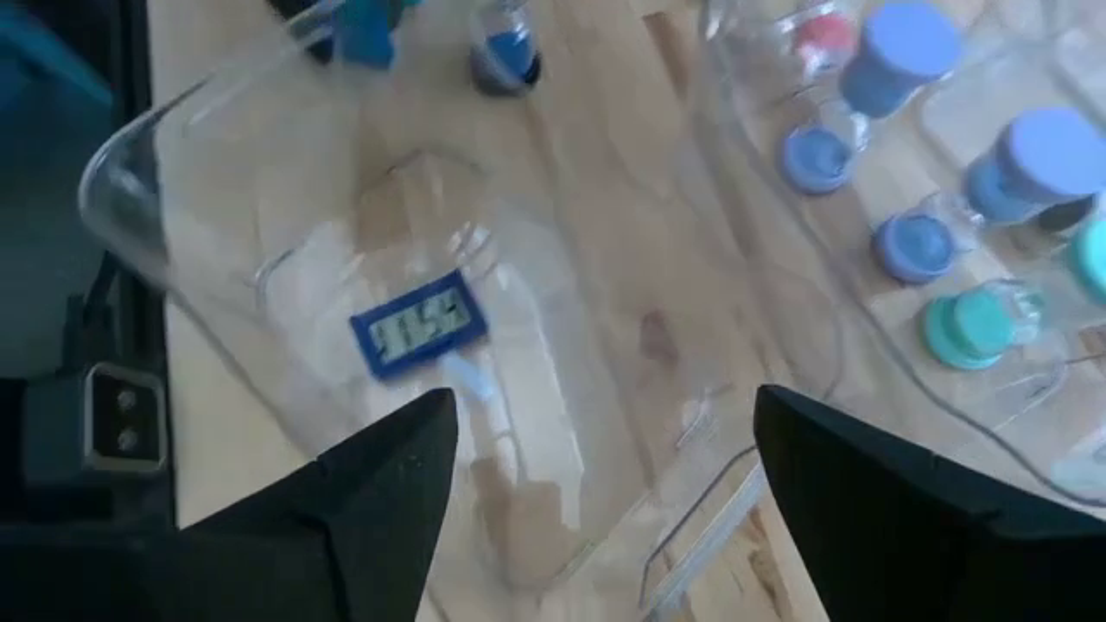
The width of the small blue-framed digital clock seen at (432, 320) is thirty-six millimetres.
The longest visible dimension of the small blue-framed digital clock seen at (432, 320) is sixty millimetres.
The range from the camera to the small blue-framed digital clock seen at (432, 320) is two hundred eighty-three millimetres.
